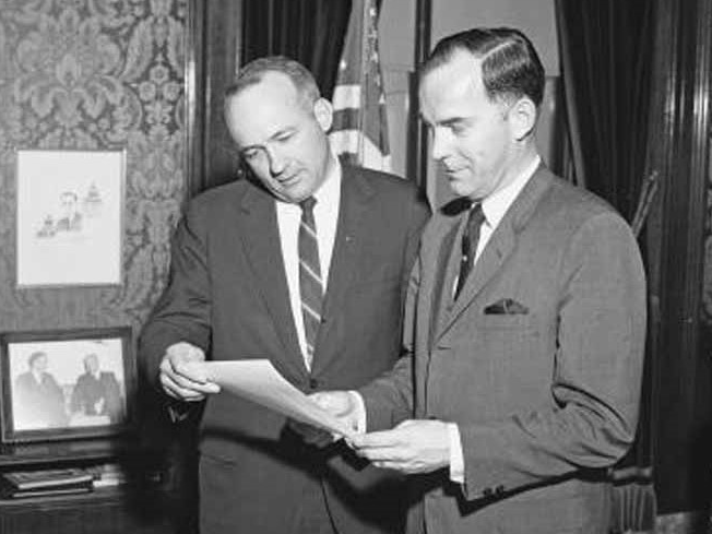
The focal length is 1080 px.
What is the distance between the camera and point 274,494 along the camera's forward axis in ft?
8.54

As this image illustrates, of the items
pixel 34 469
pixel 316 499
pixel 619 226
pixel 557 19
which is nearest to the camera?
pixel 619 226

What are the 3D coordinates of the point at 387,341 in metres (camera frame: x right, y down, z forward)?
(0.08, 0.18, 2.69)

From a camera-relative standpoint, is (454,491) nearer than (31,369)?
Yes

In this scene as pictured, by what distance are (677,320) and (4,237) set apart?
292 cm

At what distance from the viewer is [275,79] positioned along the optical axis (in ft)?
8.39

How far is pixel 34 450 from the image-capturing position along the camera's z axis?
346 centimetres

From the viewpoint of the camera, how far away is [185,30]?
3881 millimetres

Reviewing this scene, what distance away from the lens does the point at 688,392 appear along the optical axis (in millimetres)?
4943

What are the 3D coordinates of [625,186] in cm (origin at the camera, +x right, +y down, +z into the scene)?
(116, -35, 465)

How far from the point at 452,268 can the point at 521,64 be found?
1.37ft

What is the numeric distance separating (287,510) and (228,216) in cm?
74

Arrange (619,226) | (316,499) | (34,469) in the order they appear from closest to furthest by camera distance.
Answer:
(619,226) → (316,499) → (34,469)

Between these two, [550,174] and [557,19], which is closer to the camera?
[550,174]

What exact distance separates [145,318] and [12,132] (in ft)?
2.65

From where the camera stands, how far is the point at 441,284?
7.12 feet

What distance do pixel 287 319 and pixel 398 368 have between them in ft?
1.10

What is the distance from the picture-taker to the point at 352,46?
387cm

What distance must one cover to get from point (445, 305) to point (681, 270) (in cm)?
305

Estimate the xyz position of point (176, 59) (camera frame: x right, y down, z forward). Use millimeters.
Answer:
(-649, -749, 3885)

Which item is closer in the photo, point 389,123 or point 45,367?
point 45,367

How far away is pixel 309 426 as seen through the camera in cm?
212

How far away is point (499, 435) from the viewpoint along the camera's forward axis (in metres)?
1.90
